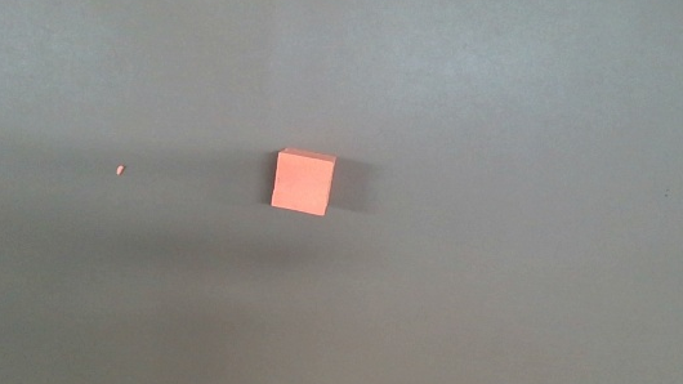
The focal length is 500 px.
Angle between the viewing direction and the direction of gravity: 10 deg
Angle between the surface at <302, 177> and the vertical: 89 deg
